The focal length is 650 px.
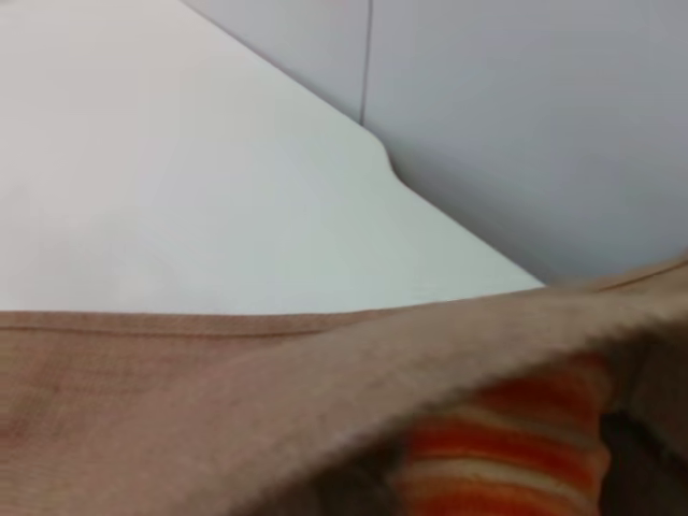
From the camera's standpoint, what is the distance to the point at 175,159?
0.48m

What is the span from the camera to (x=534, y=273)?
43.3 centimetres

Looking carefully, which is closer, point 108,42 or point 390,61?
point 390,61

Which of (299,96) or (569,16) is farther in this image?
(299,96)

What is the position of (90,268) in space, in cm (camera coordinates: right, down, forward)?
(-16.0, 0.5, 40.2)

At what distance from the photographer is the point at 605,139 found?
350 mm

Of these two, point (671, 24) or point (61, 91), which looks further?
point (61, 91)

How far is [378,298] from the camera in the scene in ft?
1.29

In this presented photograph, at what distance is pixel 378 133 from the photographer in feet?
1.69

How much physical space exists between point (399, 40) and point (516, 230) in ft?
0.51

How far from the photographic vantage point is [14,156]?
472mm

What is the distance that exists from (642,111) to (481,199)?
13.6 centimetres

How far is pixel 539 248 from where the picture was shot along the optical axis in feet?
1.38

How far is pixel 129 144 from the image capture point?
0.49m

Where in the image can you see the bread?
(516, 452)

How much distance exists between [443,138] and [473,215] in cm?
5.8

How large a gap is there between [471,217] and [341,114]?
0.15 metres

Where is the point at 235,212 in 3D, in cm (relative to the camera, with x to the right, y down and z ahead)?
(-7.9, -3.2, 44.6)
